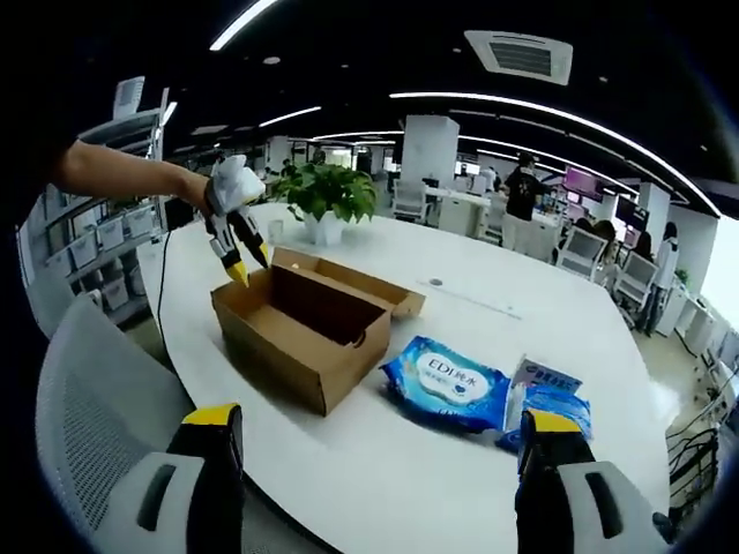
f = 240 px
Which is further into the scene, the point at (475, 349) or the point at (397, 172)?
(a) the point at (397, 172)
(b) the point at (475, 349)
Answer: (a)
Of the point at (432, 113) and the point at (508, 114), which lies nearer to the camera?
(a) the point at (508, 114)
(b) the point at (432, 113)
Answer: (a)
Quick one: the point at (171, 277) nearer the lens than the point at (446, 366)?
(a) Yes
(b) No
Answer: (b)
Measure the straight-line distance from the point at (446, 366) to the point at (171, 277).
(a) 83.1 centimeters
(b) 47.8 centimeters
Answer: (a)
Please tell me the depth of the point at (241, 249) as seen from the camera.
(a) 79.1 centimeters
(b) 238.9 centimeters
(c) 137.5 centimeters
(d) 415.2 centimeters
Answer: (a)
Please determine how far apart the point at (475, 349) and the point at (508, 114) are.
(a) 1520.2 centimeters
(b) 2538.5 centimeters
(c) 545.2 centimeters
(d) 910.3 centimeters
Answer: (c)
